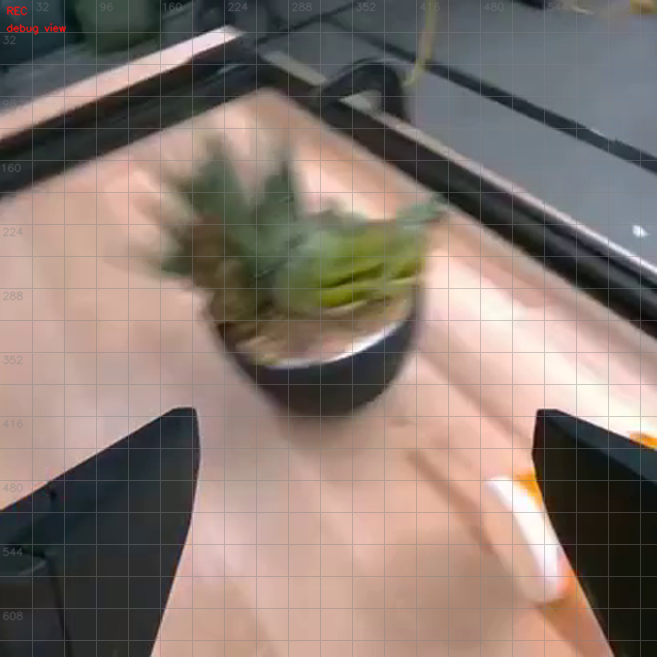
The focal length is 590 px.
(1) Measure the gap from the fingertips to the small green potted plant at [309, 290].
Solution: 5.8 inches
